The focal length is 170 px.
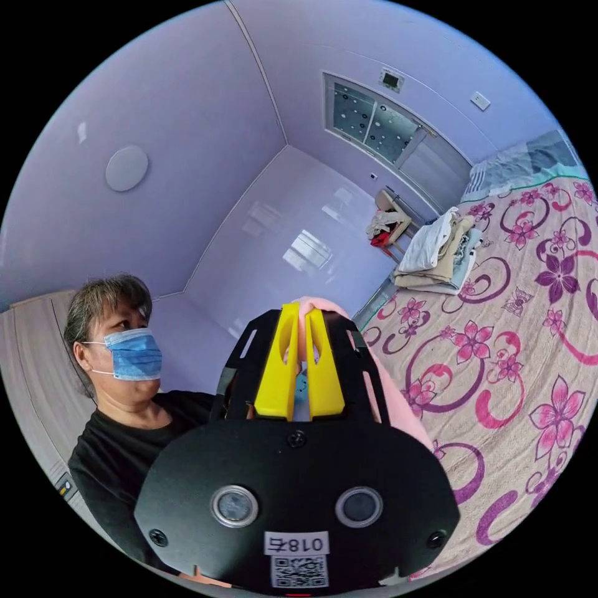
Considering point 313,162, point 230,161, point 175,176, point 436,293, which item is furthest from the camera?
point 313,162

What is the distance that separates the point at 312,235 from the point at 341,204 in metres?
0.612

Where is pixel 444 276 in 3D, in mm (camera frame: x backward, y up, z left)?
(-423, 88, -433)

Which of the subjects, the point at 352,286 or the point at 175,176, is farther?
the point at 352,286

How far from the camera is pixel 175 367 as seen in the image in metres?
1.550

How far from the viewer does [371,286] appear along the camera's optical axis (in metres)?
2.329

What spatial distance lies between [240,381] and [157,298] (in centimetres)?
289.1

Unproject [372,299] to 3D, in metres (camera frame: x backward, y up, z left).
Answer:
(-2.278, 0.085, -0.964)

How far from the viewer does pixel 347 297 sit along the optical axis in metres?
2.414

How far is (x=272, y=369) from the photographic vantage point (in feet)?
0.244

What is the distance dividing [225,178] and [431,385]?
2570 millimetres

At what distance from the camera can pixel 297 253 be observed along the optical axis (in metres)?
2.363

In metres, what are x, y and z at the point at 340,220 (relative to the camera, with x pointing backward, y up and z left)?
(-2.229, 1.167, -0.538)

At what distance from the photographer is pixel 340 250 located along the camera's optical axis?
231.0 centimetres

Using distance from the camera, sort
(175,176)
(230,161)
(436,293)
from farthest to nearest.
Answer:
(230,161)
(175,176)
(436,293)

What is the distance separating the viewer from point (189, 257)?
2222 mm

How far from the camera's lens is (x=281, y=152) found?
6.732 ft

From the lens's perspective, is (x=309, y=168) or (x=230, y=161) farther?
(x=309, y=168)

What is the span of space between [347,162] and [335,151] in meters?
0.204

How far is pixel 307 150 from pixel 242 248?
174.1 centimetres

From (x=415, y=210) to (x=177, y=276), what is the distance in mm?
3316

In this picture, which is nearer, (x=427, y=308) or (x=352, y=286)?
(x=427, y=308)

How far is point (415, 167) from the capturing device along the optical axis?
3.628ft
